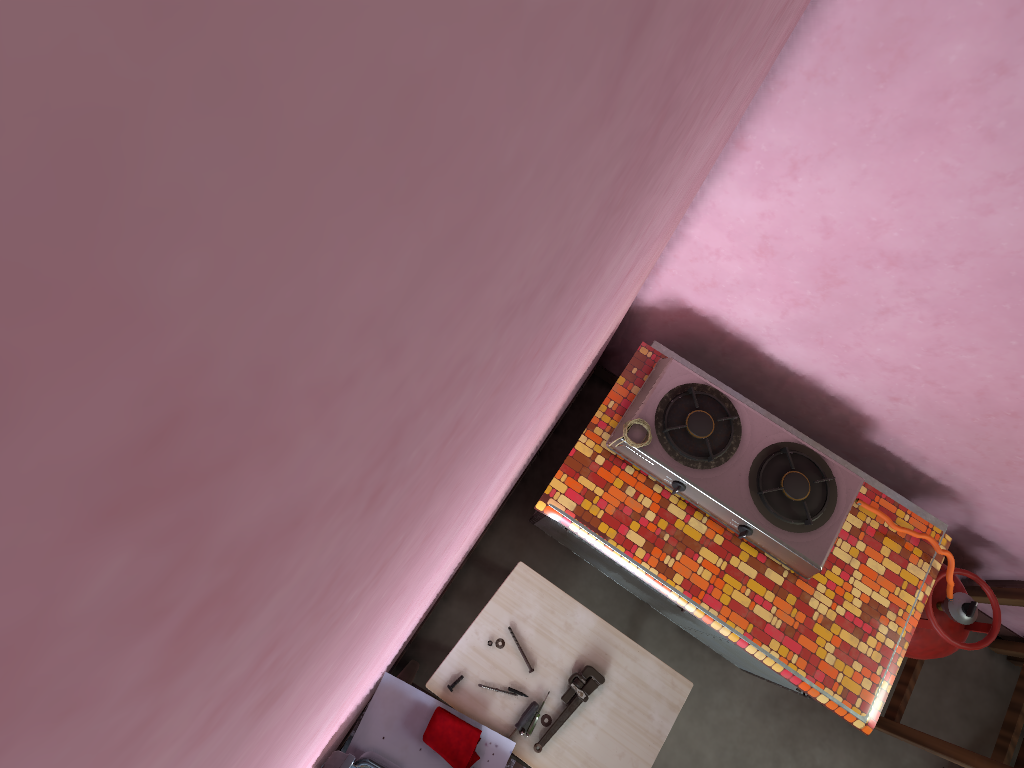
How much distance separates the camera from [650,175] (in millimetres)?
389

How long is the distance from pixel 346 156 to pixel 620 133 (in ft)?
0.582

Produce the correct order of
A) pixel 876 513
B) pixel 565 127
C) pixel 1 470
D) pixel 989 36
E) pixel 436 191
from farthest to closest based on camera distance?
pixel 876 513, pixel 989 36, pixel 565 127, pixel 436 191, pixel 1 470

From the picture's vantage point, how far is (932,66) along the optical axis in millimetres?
782

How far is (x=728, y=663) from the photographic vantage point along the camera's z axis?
2.067m

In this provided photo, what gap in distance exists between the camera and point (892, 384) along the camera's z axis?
1.358 meters

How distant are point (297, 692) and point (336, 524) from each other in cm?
21.8

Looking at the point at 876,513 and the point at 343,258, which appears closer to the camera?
the point at 343,258

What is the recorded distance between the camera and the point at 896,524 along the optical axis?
4.937 feet

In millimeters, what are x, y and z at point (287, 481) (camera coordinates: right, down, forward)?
(-53, 23, 136)

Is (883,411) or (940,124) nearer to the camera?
(940,124)

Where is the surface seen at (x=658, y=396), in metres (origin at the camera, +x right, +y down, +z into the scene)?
(0.375, 0.032, 1.467)

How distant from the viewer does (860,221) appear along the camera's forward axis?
1.047m

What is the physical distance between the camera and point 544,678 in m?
1.513

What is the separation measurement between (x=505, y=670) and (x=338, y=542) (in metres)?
1.472

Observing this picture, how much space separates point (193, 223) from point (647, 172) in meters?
0.347

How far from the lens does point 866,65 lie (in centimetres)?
82.9

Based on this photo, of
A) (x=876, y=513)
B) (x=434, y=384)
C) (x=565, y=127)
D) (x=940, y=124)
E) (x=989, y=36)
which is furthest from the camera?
(x=876, y=513)

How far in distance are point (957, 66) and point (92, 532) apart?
1046 mm

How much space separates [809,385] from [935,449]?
33.1 centimetres

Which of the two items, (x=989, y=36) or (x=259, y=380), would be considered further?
(x=989, y=36)

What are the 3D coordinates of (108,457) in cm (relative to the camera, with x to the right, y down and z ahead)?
(-5.3, 1.0, 7.5)

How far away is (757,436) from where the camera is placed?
145.0 cm
